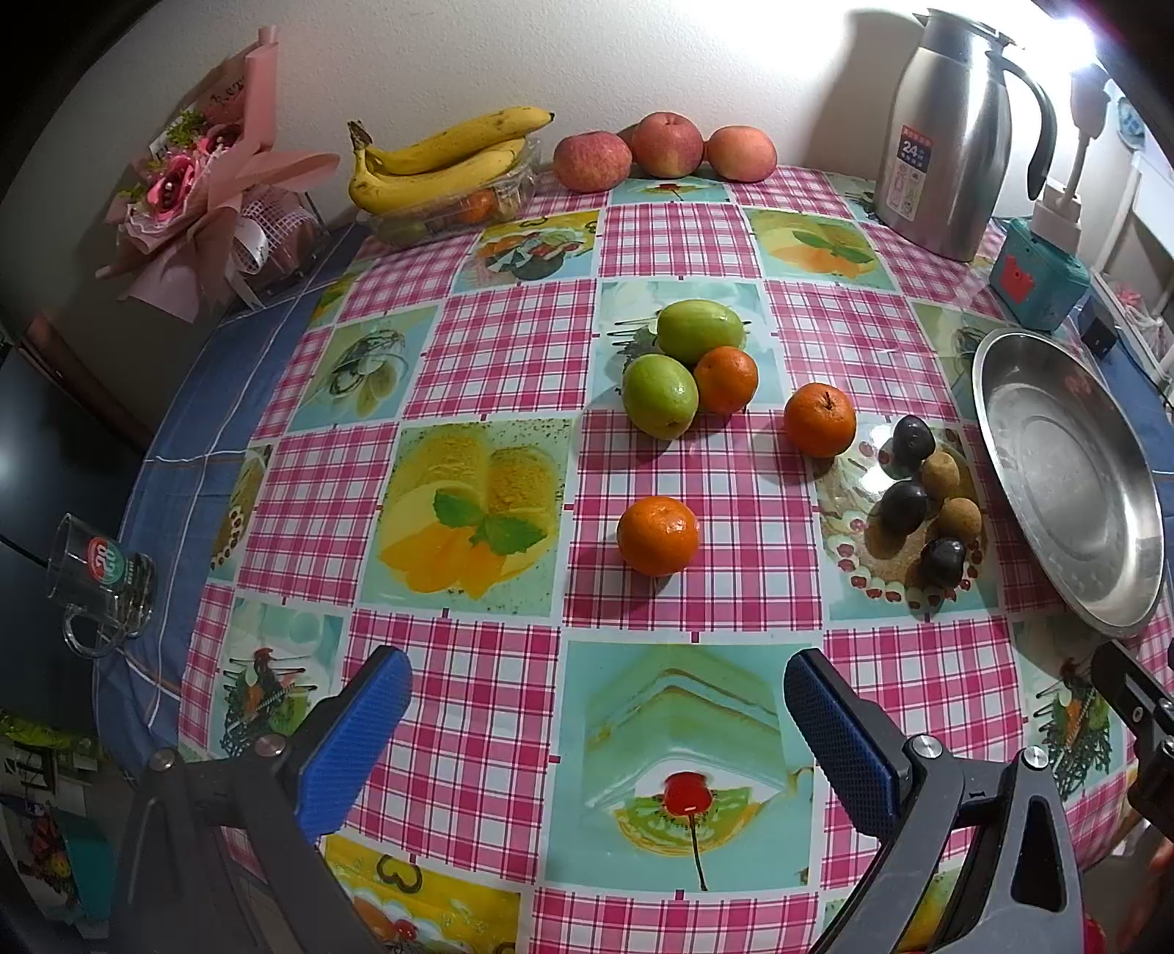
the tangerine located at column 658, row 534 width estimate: 4 centimeters
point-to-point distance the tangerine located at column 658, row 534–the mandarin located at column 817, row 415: 10 centimeters
